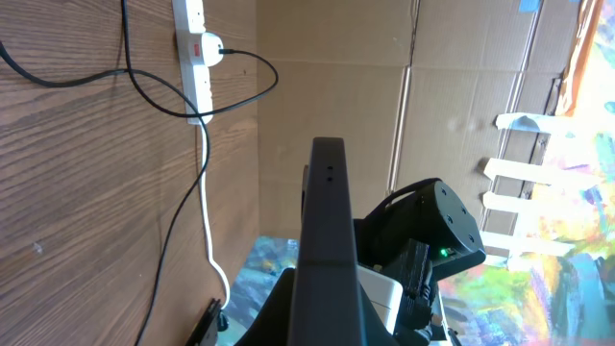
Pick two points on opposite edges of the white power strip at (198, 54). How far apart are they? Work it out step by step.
True size ≈ 6.3 cm
Edge pixels: (178, 57), (218, 52)
Size in the image = √((218 − 178)² + (57 − 52)²) = 40 px
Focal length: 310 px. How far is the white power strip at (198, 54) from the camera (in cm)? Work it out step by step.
Distance from the camera = focal length × true size ÷ size in the image = 310 × 6.3 ÷ 40 = 48.8 cm
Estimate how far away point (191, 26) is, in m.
0.490
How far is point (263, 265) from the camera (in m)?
1.171
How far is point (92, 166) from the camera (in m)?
0.345
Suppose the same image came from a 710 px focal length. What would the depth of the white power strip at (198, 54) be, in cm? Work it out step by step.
Distance from the camera = focal length × true size ÷ size in the image = 710 × 6.3 ÷ 40 = 111.8 cm
